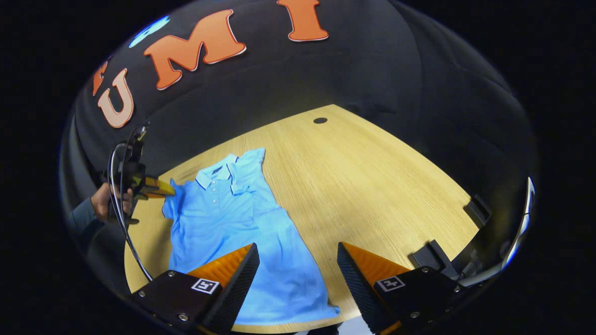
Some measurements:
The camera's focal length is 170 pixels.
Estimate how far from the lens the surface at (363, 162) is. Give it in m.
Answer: 0.351
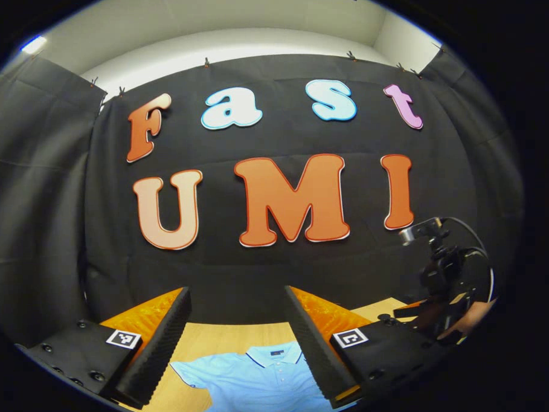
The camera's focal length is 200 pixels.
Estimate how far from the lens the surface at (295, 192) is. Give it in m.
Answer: 0.619
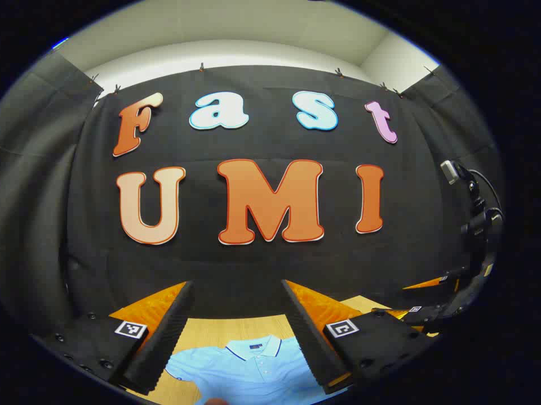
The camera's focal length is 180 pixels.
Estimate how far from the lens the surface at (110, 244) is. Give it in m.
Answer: 0.494
